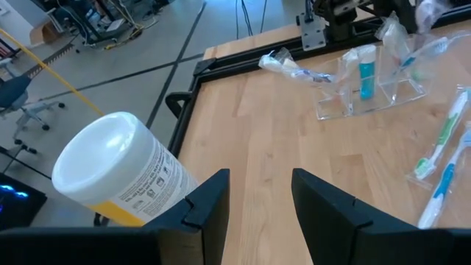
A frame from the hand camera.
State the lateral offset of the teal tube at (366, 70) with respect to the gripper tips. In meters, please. Right by 0.191 m
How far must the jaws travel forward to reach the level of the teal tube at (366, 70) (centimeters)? 28.8 cm
